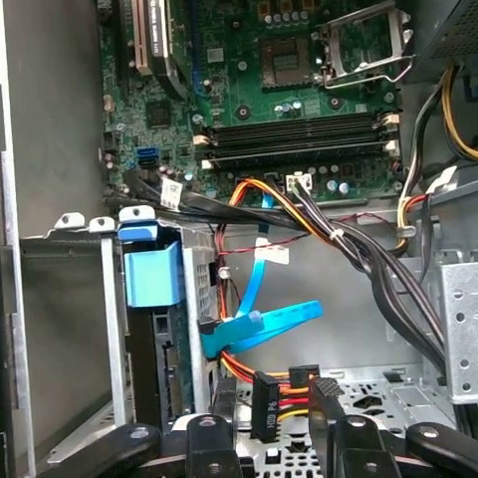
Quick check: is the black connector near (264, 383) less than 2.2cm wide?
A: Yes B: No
A
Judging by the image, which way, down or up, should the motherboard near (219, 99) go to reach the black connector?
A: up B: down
B
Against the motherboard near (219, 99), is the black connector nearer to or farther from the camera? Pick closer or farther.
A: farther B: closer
B
